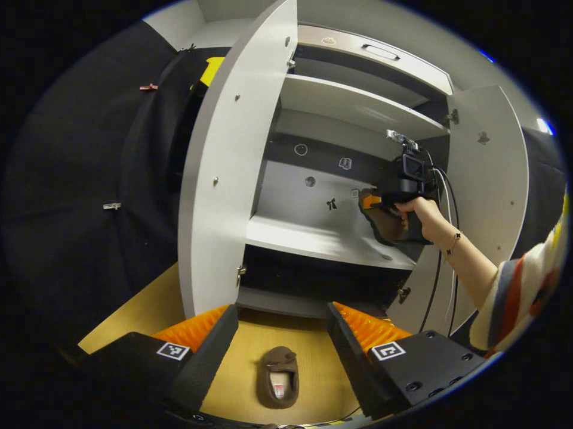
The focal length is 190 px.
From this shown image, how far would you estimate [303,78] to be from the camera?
0.344m

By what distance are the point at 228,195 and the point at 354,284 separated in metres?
0.582

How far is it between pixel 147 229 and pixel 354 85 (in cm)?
115.7

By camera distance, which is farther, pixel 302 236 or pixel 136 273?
pixel 136 273

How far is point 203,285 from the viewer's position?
193 millimetres

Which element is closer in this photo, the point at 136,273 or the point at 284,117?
the point at 284,117

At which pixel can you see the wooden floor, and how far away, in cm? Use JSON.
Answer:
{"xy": [148, 310], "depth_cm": 37.9}

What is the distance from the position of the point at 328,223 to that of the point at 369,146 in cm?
34.6

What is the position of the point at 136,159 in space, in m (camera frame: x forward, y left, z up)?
(0.649, 0.695, 0.296)

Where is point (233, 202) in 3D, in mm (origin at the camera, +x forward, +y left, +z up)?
(263, 76, 19)

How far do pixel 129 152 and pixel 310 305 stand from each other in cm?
101.0

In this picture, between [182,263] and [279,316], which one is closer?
[182,263]

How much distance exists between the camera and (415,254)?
1.433ft

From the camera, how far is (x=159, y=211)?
0.792 meters

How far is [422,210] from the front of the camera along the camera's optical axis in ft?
0.898

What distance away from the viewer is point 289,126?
0.614 m

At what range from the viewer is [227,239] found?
27.0cm

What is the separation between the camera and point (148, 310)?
0.379 m
